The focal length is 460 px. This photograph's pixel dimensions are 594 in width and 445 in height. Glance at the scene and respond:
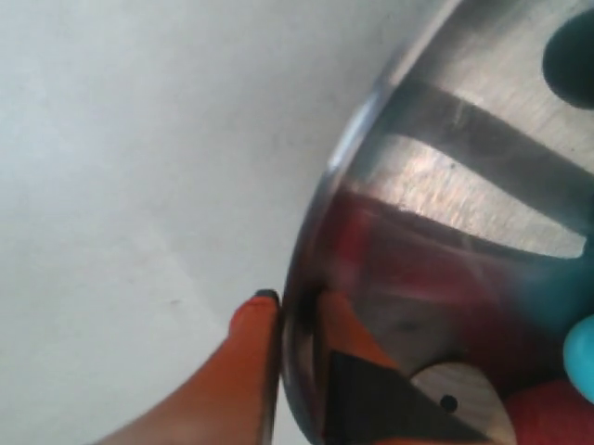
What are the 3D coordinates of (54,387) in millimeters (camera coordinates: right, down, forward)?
(-100, 77, 192)

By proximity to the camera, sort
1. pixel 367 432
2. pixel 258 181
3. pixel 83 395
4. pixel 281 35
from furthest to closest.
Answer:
pixel 83 395
pixel 258 181
pixel 281 35
pixel 367 432

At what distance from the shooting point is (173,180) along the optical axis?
16.2 cm

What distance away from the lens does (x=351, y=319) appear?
9.8 centimetres

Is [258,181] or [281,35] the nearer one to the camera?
[281,35]

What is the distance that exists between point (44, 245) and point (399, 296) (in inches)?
4.91

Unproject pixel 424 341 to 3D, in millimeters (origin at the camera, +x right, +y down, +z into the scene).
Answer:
(36, 39, 129)

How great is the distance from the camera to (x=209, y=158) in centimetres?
16.1

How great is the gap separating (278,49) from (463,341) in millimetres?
106

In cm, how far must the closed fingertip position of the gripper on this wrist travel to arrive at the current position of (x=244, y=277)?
6.9

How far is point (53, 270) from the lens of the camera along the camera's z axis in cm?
16.9

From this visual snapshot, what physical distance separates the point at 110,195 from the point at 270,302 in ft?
0.275

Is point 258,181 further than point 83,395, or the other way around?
point 83,395

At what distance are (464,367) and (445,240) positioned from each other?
0.044 meters

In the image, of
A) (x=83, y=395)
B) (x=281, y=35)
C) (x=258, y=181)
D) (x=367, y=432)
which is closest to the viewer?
(x=367, y=432)

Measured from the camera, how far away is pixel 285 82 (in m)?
0.155

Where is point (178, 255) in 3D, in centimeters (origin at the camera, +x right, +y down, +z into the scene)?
(-4.5, 2.1, 17.5)

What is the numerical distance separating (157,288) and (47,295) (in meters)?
0.039

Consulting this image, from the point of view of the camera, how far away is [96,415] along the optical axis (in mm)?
203

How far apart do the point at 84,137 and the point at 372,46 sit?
10.0 cm

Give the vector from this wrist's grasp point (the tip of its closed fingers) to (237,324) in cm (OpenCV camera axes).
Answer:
(-1.4, -0.6, -2.3)

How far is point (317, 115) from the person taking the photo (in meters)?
0.162

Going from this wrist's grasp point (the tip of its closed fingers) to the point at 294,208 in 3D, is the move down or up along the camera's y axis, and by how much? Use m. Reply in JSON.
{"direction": "up", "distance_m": 0.029}

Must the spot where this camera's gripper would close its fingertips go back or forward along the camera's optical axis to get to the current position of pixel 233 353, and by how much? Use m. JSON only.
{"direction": "back", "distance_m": 0.035}

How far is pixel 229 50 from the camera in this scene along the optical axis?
146 millimetres

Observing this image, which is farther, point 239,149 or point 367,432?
point 239,149

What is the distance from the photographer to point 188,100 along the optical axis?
0.495 feet
